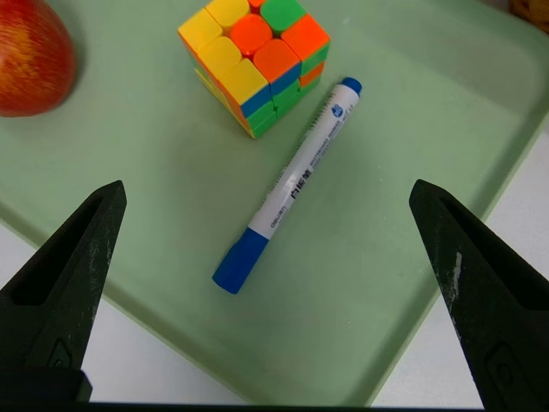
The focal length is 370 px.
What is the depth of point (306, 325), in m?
0.22
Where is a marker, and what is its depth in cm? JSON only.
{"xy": [243, 255], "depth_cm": 21.7}
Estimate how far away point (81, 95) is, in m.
0.25
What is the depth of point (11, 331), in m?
0.07
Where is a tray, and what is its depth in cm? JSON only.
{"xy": [298, 341], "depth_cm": 22.1}
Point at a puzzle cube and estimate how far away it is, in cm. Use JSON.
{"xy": [255, 42], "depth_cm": 18.3}
